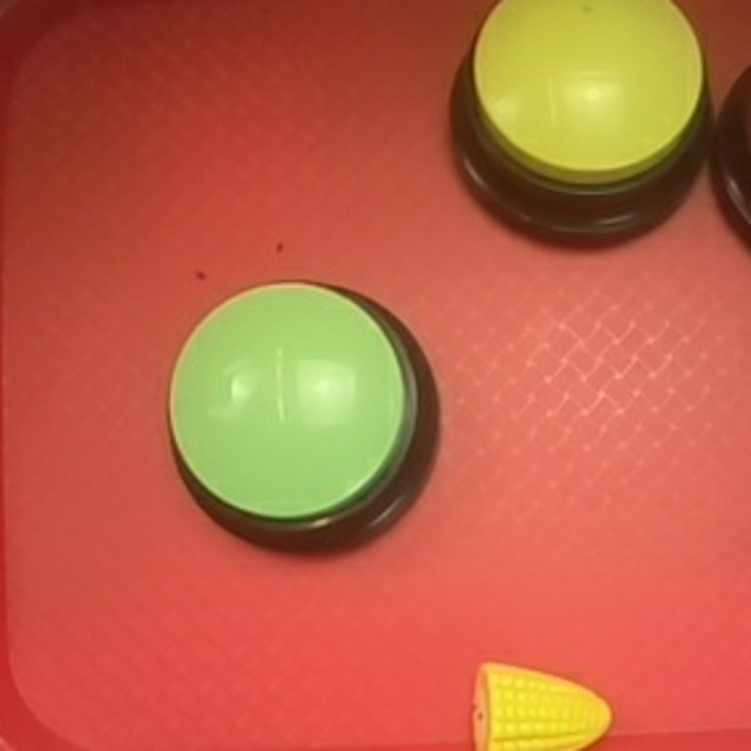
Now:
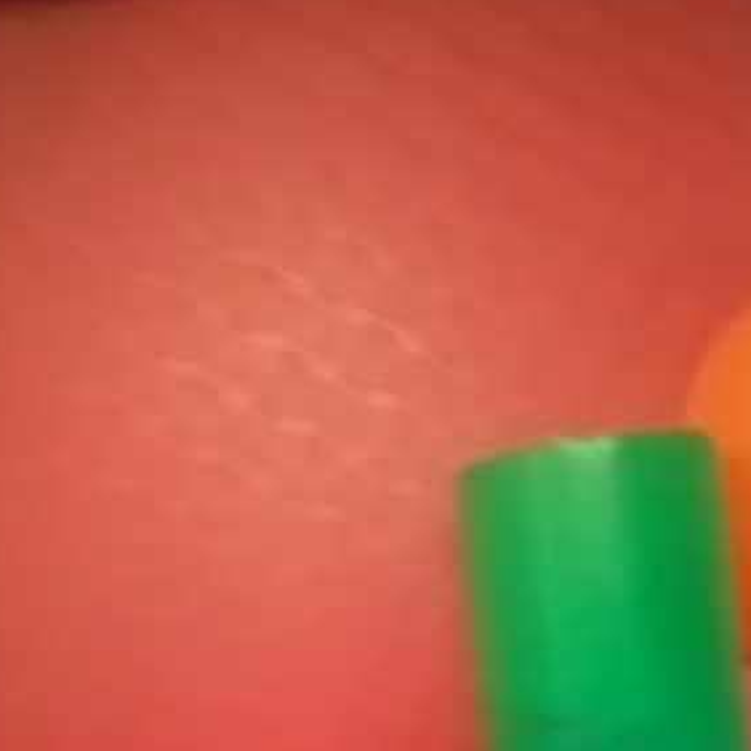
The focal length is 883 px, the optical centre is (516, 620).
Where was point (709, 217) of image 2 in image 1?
out of view
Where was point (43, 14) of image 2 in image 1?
out of view
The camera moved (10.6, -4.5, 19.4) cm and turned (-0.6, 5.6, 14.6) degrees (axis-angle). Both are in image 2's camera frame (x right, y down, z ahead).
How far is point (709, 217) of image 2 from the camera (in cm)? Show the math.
In image 1: out of view, so can't triangulate
Depth ≈ 13.4 cm
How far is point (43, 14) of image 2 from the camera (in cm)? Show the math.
In image 1: out of view, so can't triangulate
Depth ≈ 12.4 cm
